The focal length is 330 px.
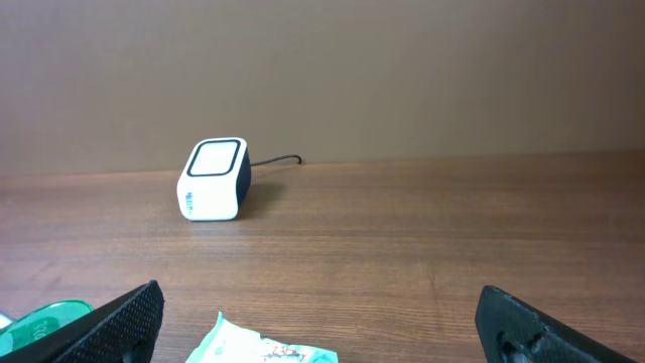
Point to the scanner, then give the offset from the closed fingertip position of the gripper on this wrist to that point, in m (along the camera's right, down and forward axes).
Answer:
[215,180], offset (-0.149, -0.034, 0.374)

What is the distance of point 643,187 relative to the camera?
0.46 m

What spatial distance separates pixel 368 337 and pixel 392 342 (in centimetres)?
2.1

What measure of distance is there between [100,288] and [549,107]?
721 millimetres

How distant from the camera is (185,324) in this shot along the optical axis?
31.9cm

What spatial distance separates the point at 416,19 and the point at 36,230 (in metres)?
0.69

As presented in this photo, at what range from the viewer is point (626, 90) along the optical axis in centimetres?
53.4

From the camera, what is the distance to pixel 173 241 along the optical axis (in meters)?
0.45

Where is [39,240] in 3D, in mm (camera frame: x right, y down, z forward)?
(-419, 90, 485)

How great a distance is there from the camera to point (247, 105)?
606mm

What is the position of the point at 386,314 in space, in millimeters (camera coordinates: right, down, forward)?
(63, 126, 308)

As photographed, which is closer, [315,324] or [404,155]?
[315,324]

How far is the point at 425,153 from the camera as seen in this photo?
617mm

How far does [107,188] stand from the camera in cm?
63.1

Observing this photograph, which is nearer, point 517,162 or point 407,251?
point 407,251

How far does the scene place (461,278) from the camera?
0.34 metres

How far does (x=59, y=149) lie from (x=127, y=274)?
46.9cm
